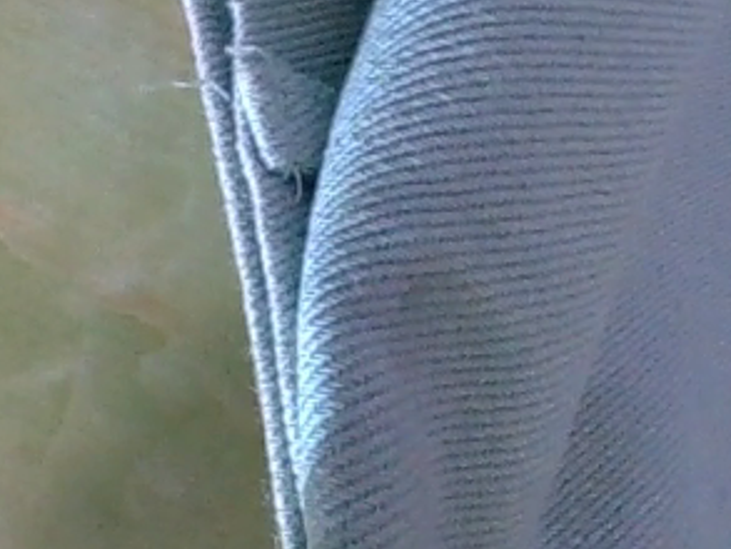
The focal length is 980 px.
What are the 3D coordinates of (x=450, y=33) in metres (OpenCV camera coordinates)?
(0.008, -0.023, 0.094)

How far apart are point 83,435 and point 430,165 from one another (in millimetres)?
123

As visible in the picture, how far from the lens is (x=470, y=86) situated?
0.301 feet

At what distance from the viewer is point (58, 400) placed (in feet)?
0.609

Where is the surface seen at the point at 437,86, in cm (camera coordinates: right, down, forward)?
(0.7, -1.7, 9.2)

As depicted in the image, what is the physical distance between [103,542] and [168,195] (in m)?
0.070

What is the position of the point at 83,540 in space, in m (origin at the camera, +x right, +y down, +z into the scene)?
(-0.055, 0.052, 0.190)

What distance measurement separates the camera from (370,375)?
84 millimetres

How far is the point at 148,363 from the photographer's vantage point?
19.3 cm

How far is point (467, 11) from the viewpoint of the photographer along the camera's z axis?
3.71 inches

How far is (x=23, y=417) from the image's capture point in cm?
18.3

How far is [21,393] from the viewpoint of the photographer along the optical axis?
18.2 cm

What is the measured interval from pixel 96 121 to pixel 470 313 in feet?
0.382

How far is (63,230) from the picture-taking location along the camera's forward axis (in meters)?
0.184

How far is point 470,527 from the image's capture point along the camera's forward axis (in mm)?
93
